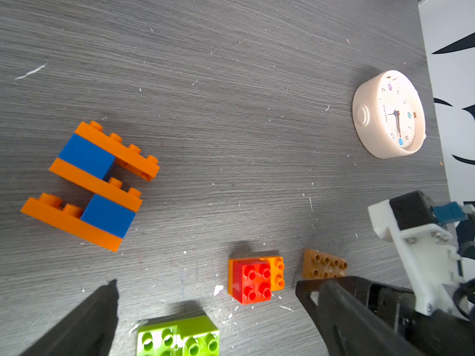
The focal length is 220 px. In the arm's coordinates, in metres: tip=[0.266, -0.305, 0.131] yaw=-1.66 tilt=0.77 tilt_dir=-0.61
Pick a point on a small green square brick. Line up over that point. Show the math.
Small green square brick: at (158, 337)
Going straight down, the gripper lands at: (158, 258)
Error right in the image: about 0.000 m
Error up in the image: about -0.057 m
Image right, in the arm's axes = (cos(yaw), sin(yaw)) = (cos(-1.66), sin(-1.66)) = (-0.089, -0.996)
Image up, in the arm's axes = (-sin(yaw), cos(yaw)) = (0.996, -0.089)
Move = error right * image right + error up * image up = 0.000 * (-0.089, -0.996) + (-0.057) * (0.996, -0.089) = (-0.057, 0.005) m
New position = tip + move = (0.266, -0.305) + (-0.057, 0.005) = (0.209, -0.300) m
Length of the move = sqrt((-0.057)^2 + 0.005^2) = 0.057 m
Lined up already (within 0.02 m)? 0.057 >= 0.02, so no
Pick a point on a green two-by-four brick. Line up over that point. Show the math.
Green two-by-four brick: at (180, 343)
Going straight down, the gripper lands at: (158, 258)
Error right in the image: about 0.015 m
Error up in the image: about -0.060 m
Image right, in the arm's axes = (cos(yaw), sin(yaw)) = (cos(-1.66), sin(-1.66)) = (-0.089, -0.996)
Image up, in the arm's axes = (-sin(yaw), cos(yaw)) = (0.996, -0.089)
Move = error right * image right + error up * image up = 0.015 * (-0.089, -0.996) + (-0.060) * (0.996, -0.089) = (-0.061, -0.010) m
New position = tip + move = (0.266, -0.305) + (-0.061, -0.010) = (0.205, -0.315) m
Length of the move = sqrt((-0.061)^2 + (-0.010)^2) = 0.062 m
Lined up already (within 0.02 m)? 0.062 >= 0.02, so no
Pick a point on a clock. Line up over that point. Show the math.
Clock: at (387, 108)
Going straight down, the gripper lands at: (158, 258)
Error right in the image: about 0.338 m
Error up in the image: about 0.189 m
Image right, in the arm's axes = (cos(yaw), sin(yaw)) = (cos(-1.66), sin(-1.66)) = (-0.089, -0.996)
Image up, in the arm's axes = (-sin(yaw), cos(yaw)) = (0.996, -0.089)
Move = error right * image right + error up * image up = 0.338 * (-0.089, -0.996) + 0.189 * (0.996, -0.089) = (0.158, -0.353) m
New position = tip + move = (0.266, -0.305) + (0.158, -0.353) = (0.424, -0.658) m
Length of the move = sqrt(0.158^2 + (-0.353)^2) = 0.387 m
Lined up already (within 0.02 m)? 0.387 >= 0.02, so no
